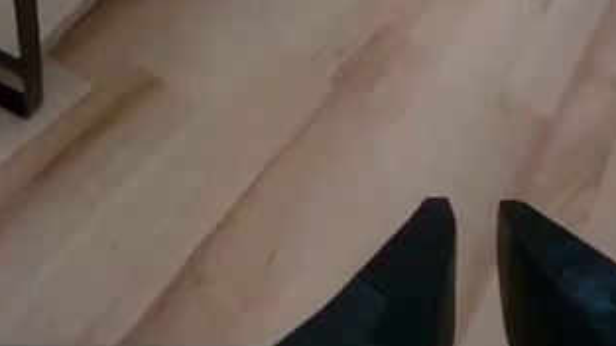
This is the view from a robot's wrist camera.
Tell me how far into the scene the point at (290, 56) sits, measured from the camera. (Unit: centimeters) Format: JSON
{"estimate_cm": 39.6}
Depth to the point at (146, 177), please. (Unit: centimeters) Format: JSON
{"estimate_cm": 33.8}
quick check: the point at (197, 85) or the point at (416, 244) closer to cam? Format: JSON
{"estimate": "point at (416, 244)"}
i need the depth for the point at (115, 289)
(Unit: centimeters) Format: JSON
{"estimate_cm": 31.2}
